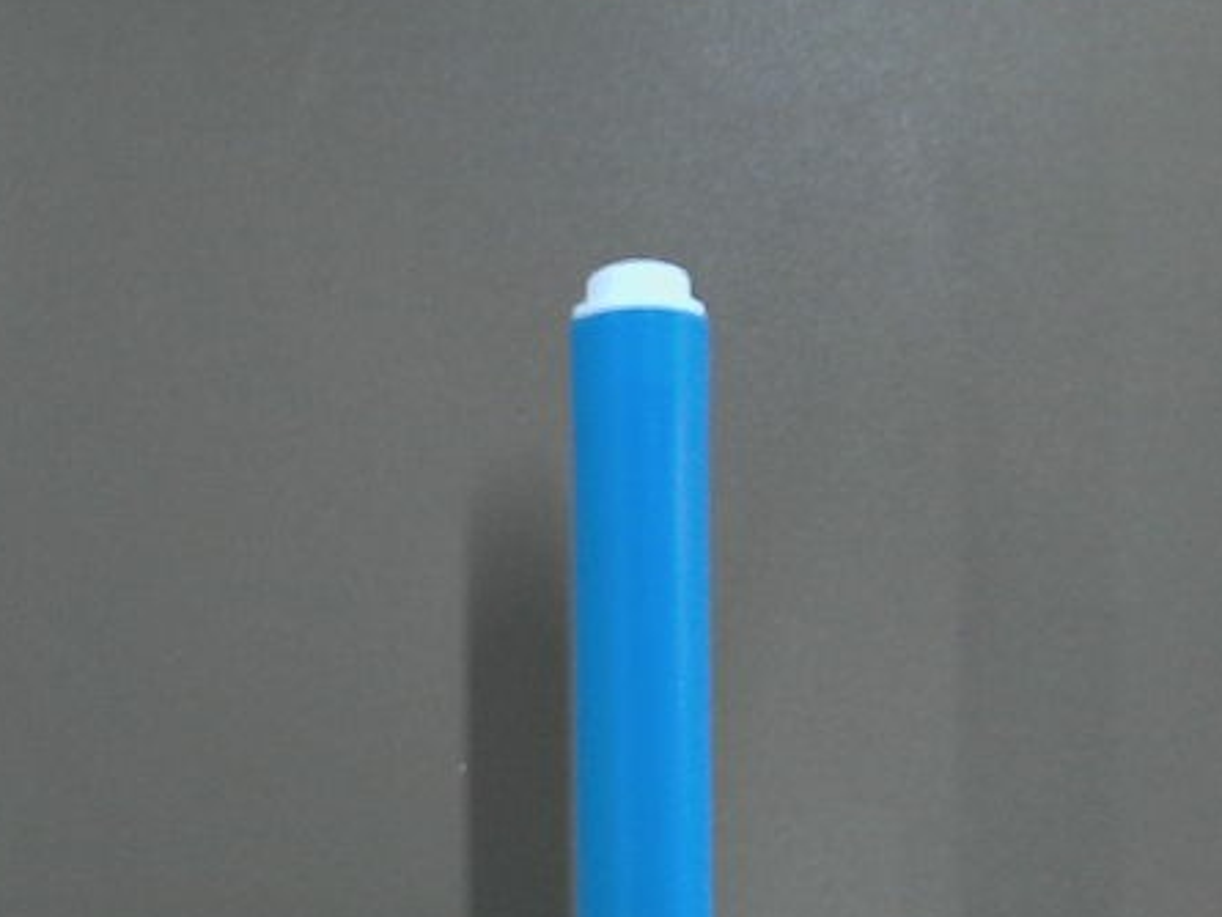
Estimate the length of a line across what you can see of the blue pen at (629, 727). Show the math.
Real size ≈ 1.4 cm
Edges: (578, 728), (710, 727)
Size in the image = sqrt((710 - 578)^2 + (728 - 727)^2) = 132 px
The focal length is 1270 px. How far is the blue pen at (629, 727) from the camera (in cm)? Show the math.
Depth = focal length * real size / size in the image = 1270 * 1.4 / 132 = 13.5 cm
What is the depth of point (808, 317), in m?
0.194
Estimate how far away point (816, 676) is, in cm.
19.3
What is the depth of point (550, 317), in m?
0.194
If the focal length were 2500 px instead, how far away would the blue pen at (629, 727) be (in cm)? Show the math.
Depth = focal length * real size / size in the image = 2500 * 1.4 / 132 = 26.5 cm
